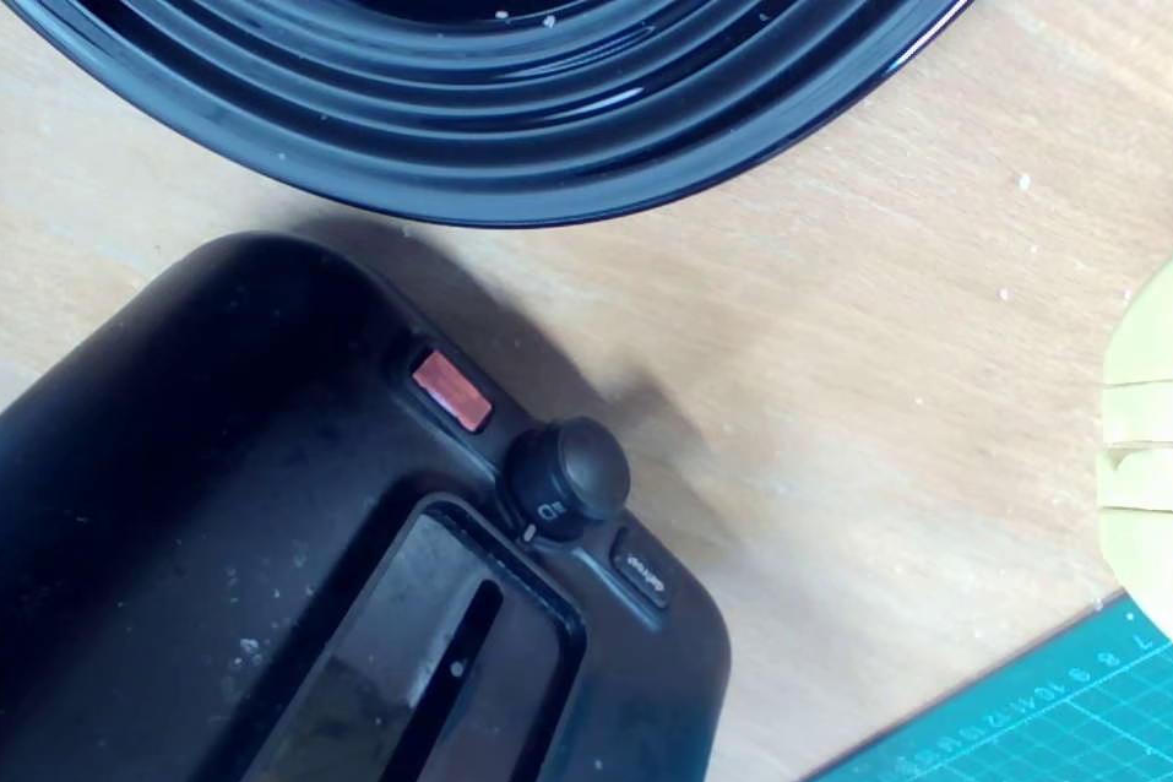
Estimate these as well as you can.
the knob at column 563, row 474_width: 4 centimeters
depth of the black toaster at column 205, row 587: 21 centimeters
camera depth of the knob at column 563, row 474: 28 centimeters
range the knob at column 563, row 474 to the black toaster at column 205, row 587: 11 centimeters
